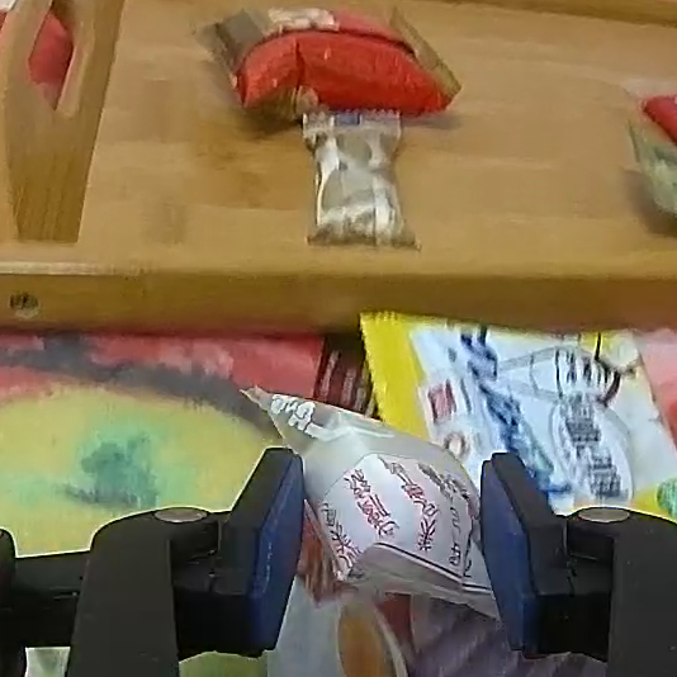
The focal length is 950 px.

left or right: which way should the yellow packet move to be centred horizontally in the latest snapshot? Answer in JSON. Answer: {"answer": "left"}
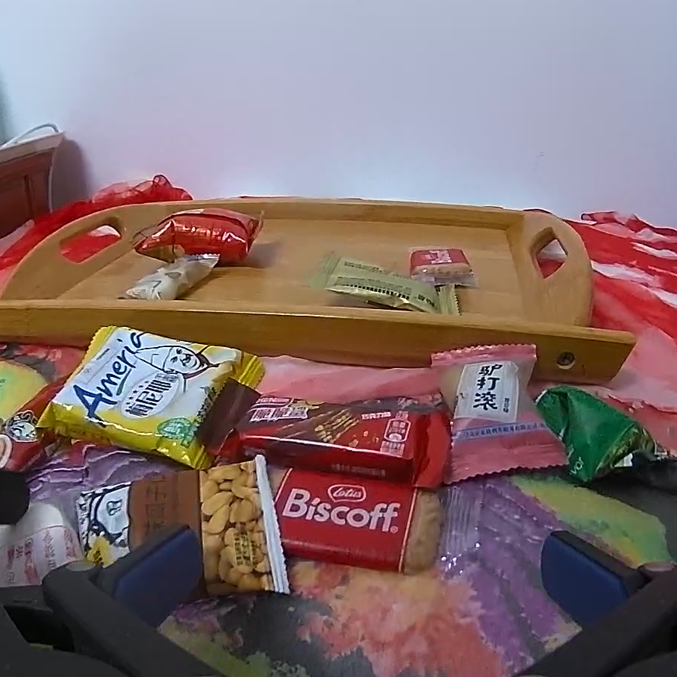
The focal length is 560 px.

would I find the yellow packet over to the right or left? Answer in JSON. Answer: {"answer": "left"}
